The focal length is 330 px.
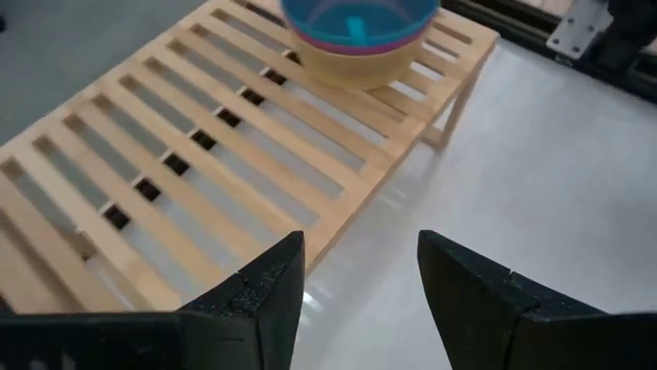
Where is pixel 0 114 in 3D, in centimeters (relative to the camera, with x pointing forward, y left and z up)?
(152.6, 153.2, 33.5)

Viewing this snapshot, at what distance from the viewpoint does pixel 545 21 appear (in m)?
0.555

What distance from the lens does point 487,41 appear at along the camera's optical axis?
0.298 meters

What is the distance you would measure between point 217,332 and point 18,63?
2.354m

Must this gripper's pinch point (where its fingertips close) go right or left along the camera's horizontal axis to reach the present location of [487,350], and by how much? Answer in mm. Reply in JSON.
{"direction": "right", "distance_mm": 22}

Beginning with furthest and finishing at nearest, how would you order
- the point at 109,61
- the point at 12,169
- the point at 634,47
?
the point at 109,61
the point at 634,47
the point at 12,169

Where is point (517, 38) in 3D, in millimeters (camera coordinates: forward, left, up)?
(554, -314, 250)

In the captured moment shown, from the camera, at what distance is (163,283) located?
0.210 m

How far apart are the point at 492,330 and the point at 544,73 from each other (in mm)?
597

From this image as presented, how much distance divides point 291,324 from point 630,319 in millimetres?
69

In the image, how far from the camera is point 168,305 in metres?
0.204

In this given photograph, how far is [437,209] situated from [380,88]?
0.686 feet

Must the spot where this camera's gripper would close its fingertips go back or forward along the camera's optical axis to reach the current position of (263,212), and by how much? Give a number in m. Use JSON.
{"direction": "forward", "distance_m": 0.119}

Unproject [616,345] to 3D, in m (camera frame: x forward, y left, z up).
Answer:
(0.041, -0.035, -0.020)

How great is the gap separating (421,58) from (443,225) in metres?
0.212

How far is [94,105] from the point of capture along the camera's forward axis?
0.280 meters

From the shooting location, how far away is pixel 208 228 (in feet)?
0.740

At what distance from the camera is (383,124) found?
0.259 meters

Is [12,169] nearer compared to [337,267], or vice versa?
[12,169]

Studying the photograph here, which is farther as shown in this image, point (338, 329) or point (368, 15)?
point (338, 329)

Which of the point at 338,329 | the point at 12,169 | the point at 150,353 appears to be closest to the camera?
the point at 150,353

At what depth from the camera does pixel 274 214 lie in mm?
228

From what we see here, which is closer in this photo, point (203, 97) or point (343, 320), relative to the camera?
point (203, 97)

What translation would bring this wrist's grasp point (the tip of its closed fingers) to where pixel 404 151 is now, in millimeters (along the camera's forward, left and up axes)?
(141, -45, 46)

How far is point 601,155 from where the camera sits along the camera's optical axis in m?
0.456

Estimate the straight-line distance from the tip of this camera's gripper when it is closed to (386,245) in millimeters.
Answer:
307

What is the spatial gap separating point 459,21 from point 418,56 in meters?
0.060
